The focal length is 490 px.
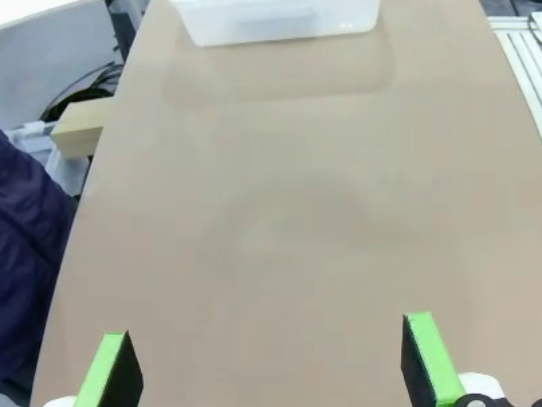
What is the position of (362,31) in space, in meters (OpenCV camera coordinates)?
(0.142, -0.264, 0.713)

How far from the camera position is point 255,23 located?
0.70 metres

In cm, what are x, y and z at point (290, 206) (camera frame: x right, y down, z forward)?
(2.2, 0.3, 55.7)

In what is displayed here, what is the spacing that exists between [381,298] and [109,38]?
2391 millimetres

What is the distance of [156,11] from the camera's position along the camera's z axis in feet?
2.77

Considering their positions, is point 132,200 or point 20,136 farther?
point 20,136

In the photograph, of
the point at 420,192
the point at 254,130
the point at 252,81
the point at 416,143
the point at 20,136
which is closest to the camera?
the point at 420,192

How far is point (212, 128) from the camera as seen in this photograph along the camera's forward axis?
64.5cm

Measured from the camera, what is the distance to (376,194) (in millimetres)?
550

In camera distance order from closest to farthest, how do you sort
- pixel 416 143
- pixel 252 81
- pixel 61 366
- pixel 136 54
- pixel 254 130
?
pixel 61 366
pixel 416 143
pixel 254 130
pixel 252 81
pixel 136 54

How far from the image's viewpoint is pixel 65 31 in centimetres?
256.1

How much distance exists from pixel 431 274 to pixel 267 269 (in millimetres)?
172

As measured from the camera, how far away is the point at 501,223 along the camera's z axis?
0.50 meters

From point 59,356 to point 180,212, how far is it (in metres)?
0.22

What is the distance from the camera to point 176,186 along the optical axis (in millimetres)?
597

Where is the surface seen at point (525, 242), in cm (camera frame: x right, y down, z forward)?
(27.9, 4.3, 48.6)

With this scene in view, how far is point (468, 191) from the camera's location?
53.3 centimetres

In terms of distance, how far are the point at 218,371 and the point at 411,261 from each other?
22.7 centimetres

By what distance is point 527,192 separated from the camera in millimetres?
521

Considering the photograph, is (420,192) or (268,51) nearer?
(420,192)

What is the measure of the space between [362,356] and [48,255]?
1.527 ft

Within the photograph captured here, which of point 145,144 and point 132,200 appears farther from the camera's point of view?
point 145,144

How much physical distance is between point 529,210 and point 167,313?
42.0 centimetres
